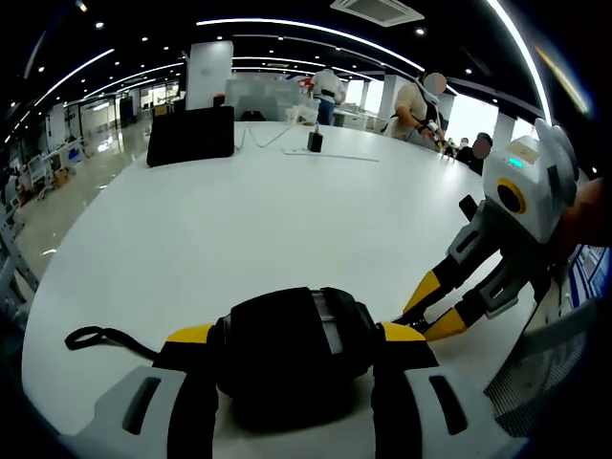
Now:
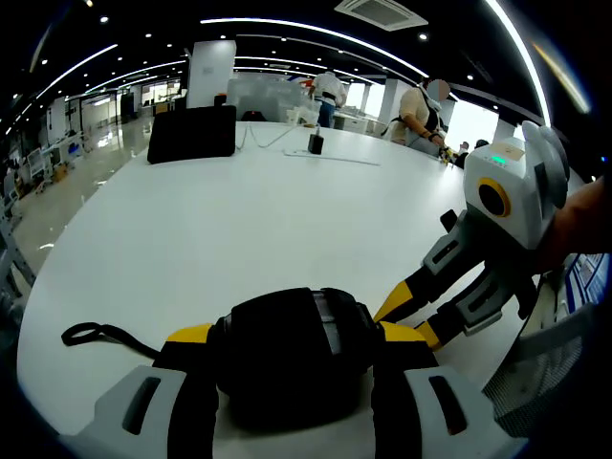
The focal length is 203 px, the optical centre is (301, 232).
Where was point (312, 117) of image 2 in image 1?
[311, 115]
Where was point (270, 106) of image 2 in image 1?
[269, 105]
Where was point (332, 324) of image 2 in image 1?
[331, 324]
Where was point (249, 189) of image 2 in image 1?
[248, 189]
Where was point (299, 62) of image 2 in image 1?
[297, 61]
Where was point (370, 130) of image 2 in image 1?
[370, 126]
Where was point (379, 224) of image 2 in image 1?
[380, 221]
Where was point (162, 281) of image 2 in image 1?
[162, 284]
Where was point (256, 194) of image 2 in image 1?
[256, 194]
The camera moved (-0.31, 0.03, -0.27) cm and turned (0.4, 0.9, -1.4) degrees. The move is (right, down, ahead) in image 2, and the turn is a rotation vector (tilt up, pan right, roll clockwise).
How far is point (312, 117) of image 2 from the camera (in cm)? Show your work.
In image 1: (311, 115)
Lens distortion: too large to triangulate
Depth by eye ≈ 91.3 cm
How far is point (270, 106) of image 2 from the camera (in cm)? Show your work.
In image 1: (269, 105)
Lens distortion: too large to triangulate
Depth by eye ≈ 103.2 cm
